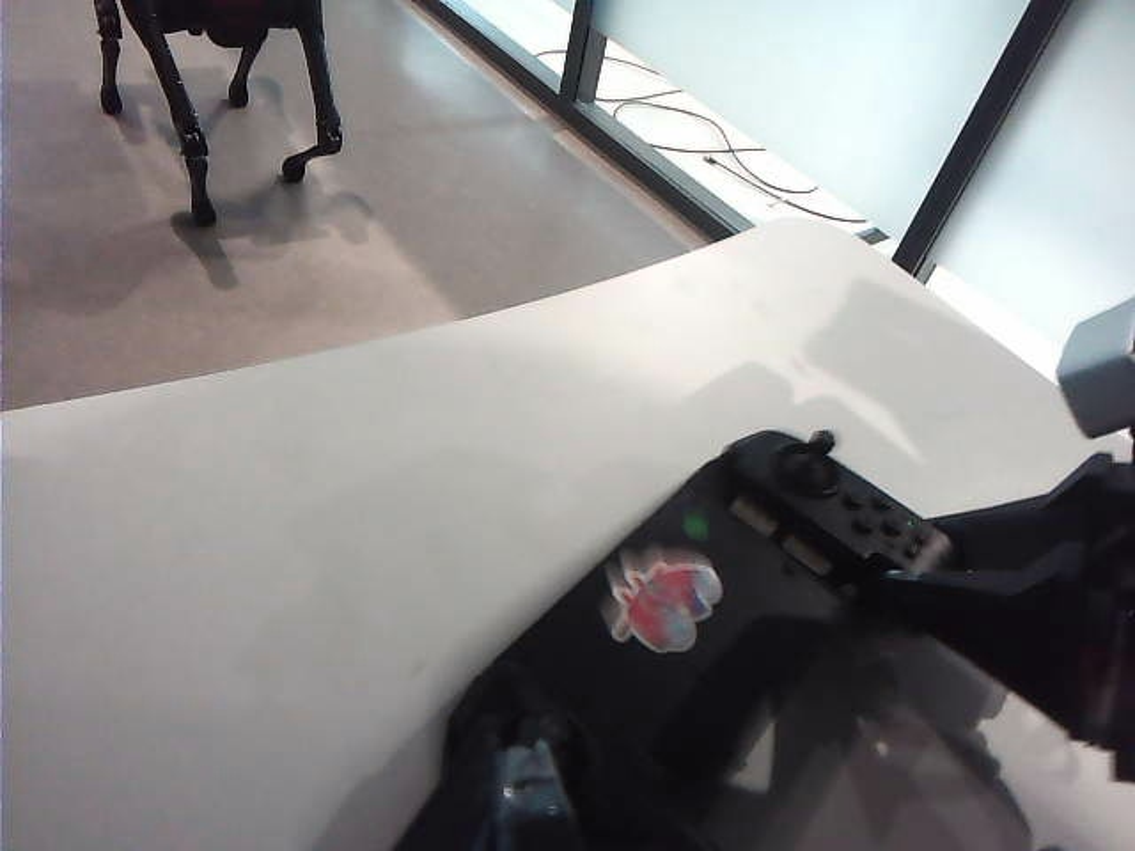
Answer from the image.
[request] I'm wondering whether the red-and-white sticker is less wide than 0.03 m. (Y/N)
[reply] N.
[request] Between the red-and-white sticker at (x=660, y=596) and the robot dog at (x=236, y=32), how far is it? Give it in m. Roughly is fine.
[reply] 1.46 m.
